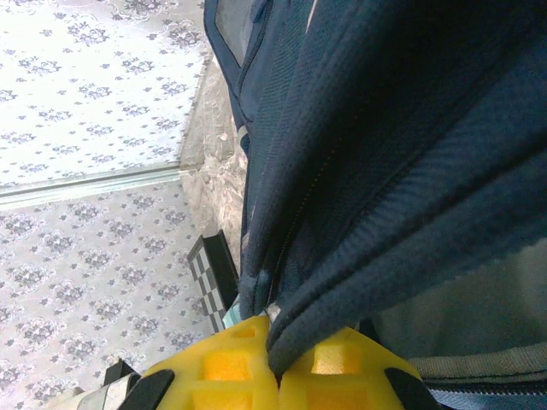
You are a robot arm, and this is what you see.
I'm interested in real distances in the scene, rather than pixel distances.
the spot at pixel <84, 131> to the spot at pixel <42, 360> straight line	45.2 centimeters
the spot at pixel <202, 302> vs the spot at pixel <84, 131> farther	the spot at pixel <202, 302>
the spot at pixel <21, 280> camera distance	67.8 centimeters
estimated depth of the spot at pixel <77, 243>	73.9 centimeters
